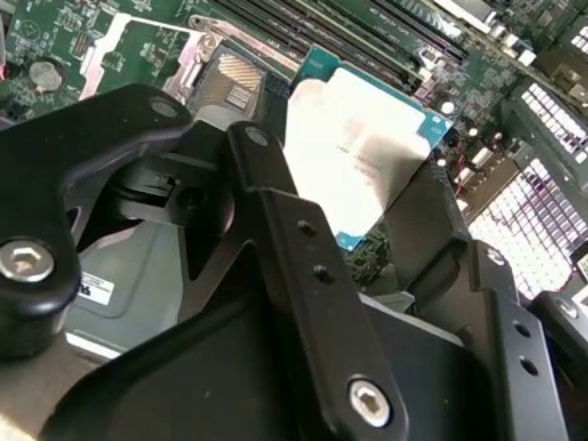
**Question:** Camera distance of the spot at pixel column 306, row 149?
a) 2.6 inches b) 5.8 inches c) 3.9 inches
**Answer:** b) 5.8 inches

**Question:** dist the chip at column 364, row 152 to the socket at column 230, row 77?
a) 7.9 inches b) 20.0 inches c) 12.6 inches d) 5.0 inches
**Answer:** a) 7.9 inches

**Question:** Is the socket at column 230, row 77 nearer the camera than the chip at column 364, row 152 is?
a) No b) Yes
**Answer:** a) No

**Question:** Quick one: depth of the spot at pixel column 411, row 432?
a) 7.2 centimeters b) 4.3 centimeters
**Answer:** a) 7.2 centimeters

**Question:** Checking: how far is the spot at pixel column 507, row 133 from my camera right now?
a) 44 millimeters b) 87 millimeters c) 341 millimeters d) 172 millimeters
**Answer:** c) 341 millimeters

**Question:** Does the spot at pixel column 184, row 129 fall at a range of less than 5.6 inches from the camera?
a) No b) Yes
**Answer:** b) Yes

